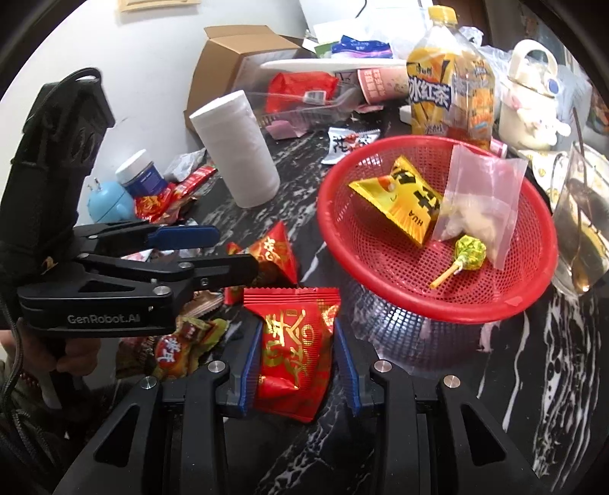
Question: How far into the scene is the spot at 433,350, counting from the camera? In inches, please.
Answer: It's about 5.0in away.

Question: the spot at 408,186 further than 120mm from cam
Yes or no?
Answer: yes

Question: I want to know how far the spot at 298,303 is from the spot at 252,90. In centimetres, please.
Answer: Looks like 47.8cm.

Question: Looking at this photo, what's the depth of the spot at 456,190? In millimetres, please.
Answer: The camera is 157mm from the spot at 456,190.

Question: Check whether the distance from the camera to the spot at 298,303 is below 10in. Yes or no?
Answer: yes

